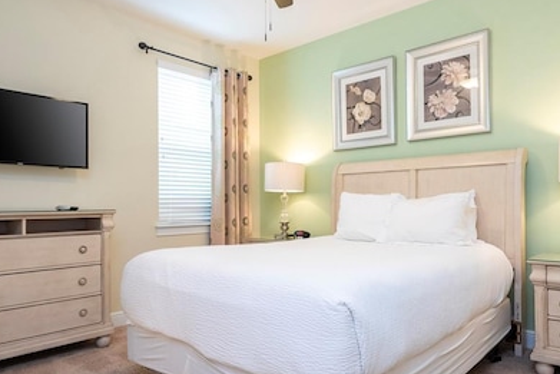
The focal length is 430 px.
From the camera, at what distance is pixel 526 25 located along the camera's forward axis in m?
3.06

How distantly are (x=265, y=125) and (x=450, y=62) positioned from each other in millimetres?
2122

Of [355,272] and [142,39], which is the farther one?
[142,39]

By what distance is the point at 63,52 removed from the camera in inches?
134

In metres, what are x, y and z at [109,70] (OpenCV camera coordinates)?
(-1.43, -0.97, 3.66)

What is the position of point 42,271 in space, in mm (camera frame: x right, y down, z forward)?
(-1563, 559, 2833)

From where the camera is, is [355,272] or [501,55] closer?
[355,272]

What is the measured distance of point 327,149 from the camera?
168 inches

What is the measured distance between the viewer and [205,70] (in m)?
4.36

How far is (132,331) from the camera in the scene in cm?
243

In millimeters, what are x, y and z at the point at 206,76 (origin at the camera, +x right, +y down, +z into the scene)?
(-735, -1107, 4377)

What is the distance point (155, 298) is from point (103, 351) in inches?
47.9

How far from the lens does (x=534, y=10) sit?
3.02m

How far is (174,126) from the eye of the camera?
162 inches

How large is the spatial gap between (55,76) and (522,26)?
137 inches

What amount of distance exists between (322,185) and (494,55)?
1864 millimetres

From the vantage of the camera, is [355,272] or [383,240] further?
[383,240]

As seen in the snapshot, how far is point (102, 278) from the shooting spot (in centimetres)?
313

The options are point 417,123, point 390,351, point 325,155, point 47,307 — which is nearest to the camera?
point 390,351

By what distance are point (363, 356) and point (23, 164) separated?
275 centimetres

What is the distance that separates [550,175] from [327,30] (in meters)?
2.35

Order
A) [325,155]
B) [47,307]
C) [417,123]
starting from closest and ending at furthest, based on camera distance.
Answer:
[47,307], [417,123], [325,155]

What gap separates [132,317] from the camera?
234 centimetres
